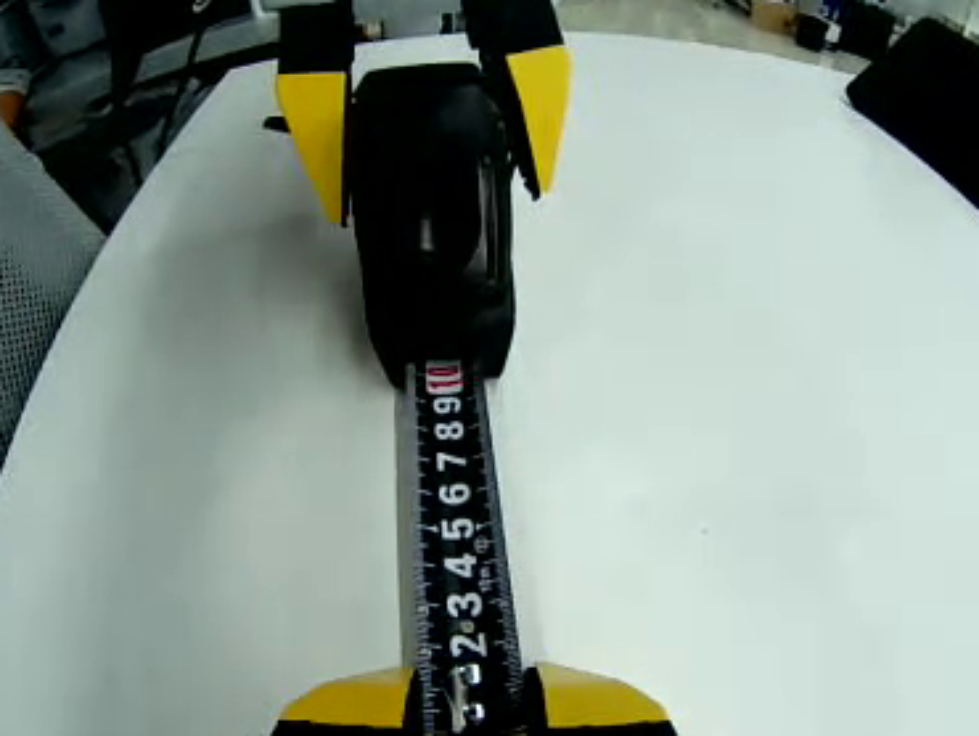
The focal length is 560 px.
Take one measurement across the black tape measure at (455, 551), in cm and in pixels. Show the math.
Real size ≈ 2.3 cm
Edges: (412, 556), (504, 546)
Apparent size = √((504 − 412)² + (556 − 546)²) = 93 px
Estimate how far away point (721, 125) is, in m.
0.303
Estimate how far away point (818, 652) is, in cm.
11.8
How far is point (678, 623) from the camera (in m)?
0.128
